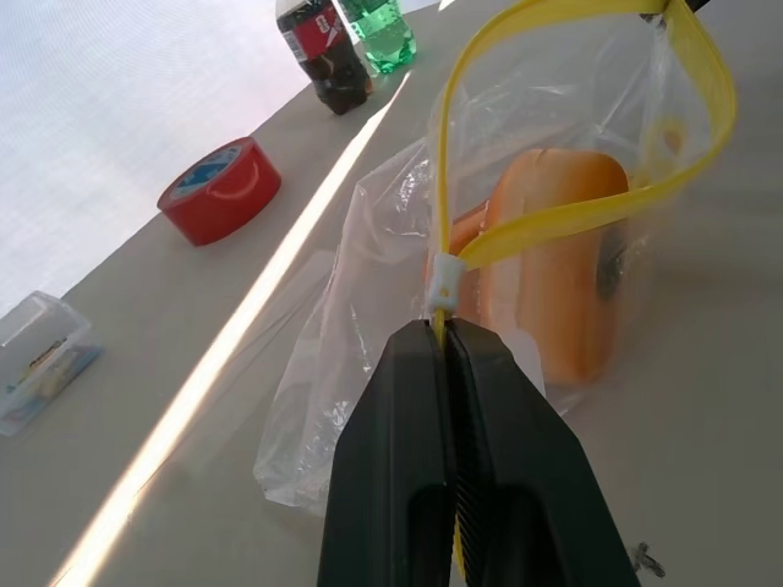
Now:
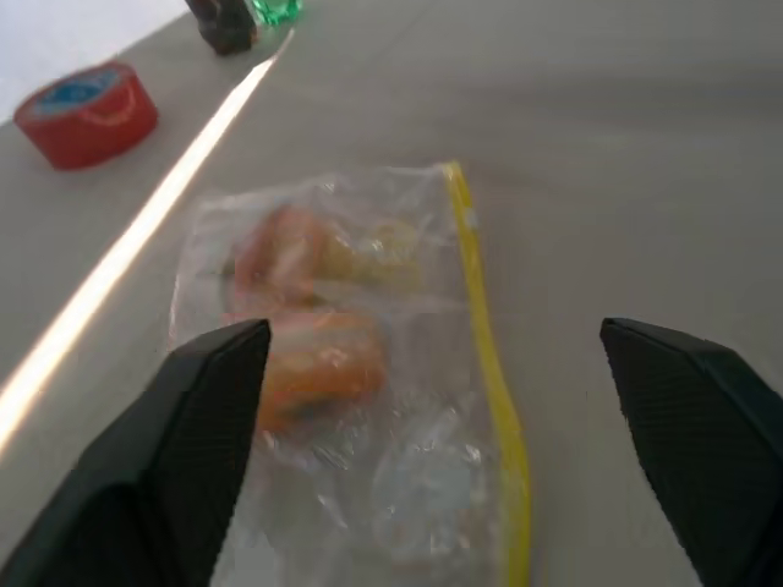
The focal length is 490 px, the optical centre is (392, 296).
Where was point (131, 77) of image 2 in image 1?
[254, 148]
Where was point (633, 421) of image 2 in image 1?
on the gripper
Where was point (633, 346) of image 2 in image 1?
on the gripper
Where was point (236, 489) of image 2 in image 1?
on the gripper
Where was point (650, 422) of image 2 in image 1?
on the gripper
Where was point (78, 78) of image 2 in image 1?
[208, 158]
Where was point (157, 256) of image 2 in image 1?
[270, 325]
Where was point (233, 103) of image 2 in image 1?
[349, 155]
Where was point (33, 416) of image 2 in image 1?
[145, 514]
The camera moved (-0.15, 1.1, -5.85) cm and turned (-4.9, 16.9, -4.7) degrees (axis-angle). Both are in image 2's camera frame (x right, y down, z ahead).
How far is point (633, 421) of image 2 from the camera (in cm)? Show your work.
In image 1: it moves with the camera, so can't triangulate
Depth ~ 9.2 cm
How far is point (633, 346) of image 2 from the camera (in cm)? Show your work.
In image 1: it moves with the camera, so can't triangulate
Depth ~ 9.0 cm
